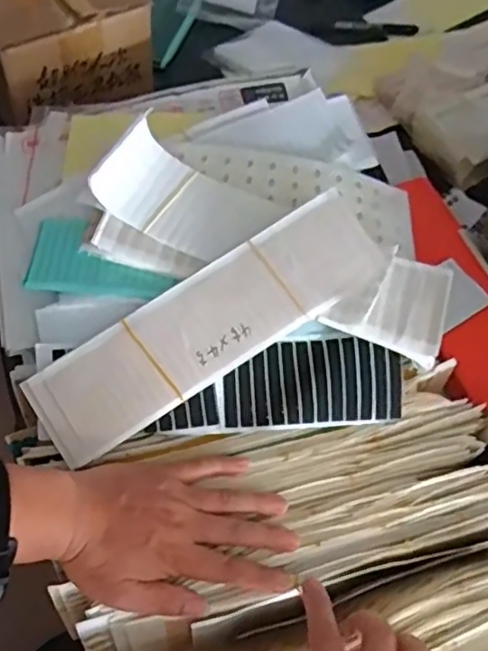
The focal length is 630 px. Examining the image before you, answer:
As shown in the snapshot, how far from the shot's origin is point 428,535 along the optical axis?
486mm

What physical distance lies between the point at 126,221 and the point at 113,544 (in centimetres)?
25.3

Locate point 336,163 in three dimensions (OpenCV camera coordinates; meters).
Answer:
(0.082, -0.145, 0.594)

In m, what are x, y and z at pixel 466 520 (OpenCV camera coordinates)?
(0.169, 0.150, 0.494)

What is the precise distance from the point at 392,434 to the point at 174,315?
0.200m

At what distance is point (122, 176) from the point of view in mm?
508

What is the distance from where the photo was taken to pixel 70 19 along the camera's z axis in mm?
608

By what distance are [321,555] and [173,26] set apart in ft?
2.247

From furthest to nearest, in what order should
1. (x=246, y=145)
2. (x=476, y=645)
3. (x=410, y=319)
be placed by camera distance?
(x=246, y=145)
(x=410, y=319)
(x=476, y=645)

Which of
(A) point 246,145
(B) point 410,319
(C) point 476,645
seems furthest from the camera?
(A) point 246,145

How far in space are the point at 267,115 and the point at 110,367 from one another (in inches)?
11.19

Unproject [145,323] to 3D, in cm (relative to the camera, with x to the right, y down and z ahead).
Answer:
(-7.6, -0.1, 48.8)

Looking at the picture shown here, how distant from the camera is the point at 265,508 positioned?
0.469 meters

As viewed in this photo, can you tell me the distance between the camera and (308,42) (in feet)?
2.656

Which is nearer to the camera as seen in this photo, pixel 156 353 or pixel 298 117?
pixel 156 353

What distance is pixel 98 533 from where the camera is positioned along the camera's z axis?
41.4 centimetres

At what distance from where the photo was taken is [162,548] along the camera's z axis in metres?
0.425

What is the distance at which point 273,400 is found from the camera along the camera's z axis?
0.508m

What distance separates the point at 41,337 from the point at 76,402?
0.209 ft

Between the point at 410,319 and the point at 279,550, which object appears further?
the point at 410,319

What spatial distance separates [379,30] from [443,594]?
70.8cm

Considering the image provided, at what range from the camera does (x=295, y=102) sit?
2.004 ft

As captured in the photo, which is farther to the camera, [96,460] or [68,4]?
[68,4]
